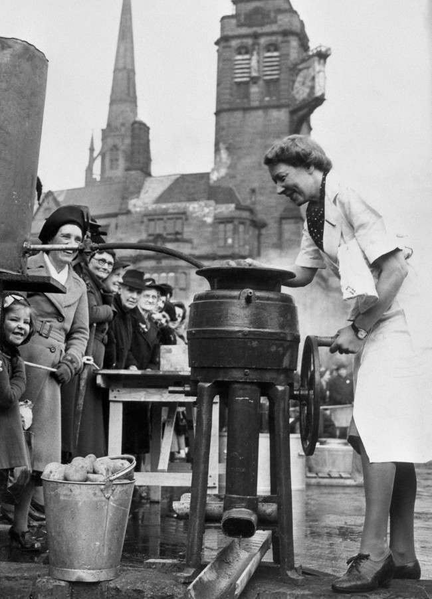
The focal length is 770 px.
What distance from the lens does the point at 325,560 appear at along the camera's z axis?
4020mm

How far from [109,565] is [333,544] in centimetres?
204

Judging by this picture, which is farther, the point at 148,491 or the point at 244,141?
the point at 244,141

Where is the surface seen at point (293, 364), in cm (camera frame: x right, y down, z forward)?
(33, 28, 328)

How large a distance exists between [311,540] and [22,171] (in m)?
2.79

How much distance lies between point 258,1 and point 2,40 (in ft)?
147

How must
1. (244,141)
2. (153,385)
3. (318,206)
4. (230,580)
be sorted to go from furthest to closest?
1. (244,141)
2. (153,385)
3. (318,206)
4. (230,580)

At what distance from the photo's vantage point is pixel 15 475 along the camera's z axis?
3.90m

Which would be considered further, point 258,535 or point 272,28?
point 272,28

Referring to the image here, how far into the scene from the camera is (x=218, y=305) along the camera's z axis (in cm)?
320

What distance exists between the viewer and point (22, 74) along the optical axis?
3484mm

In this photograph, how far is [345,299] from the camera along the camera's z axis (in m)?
3.08

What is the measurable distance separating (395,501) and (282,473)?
0.48m

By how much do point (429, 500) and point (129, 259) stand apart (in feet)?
109

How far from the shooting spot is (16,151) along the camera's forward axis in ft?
11.3

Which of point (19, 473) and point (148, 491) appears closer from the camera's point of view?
point (19, 473)

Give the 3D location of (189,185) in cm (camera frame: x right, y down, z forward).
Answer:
(-152, -645, 4347)

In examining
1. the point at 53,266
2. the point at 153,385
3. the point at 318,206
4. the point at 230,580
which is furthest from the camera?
the point at 153,385

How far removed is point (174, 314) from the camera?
943cm

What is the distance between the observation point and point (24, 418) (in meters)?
4.11

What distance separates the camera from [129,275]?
6750mm

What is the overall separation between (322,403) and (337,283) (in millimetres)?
23929

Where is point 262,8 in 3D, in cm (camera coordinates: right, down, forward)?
(275, -1712, 4512)
